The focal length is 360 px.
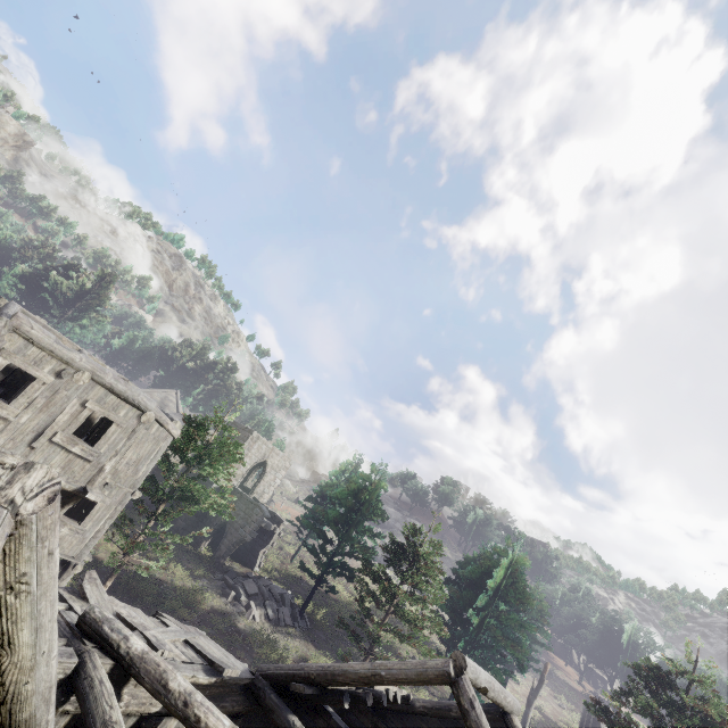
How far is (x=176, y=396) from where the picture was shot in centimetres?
5031

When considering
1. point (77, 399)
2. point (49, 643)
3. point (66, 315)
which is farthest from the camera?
point (66, 315)

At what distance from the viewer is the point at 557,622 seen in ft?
211

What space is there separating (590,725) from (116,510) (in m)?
40.7

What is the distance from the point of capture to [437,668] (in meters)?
7.81

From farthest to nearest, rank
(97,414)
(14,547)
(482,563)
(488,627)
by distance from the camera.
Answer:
(482,563) > (488,627) > (97,414) > (14,547)

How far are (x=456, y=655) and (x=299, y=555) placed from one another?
32.9m

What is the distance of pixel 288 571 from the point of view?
31984mm

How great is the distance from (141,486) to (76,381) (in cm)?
693

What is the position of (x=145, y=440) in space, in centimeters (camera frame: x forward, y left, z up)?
(1435, 863, -303)

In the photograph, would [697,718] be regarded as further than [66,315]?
No

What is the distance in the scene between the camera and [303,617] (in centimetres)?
2423

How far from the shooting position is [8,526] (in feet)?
6.30

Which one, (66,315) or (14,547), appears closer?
(14,547)

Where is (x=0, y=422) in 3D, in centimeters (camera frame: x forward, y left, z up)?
(961, 959, -155)

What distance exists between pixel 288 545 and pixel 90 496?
33.1 m

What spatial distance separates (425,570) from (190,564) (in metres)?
16.2

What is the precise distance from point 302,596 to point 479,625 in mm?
13090

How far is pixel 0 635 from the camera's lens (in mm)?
2377

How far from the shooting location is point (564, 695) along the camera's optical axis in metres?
47.5

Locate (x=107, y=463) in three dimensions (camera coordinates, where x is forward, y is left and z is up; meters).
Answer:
(11.43, 8.05, -3.13)

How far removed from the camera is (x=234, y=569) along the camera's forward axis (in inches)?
1043

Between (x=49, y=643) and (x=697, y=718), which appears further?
(x=697, y=718)
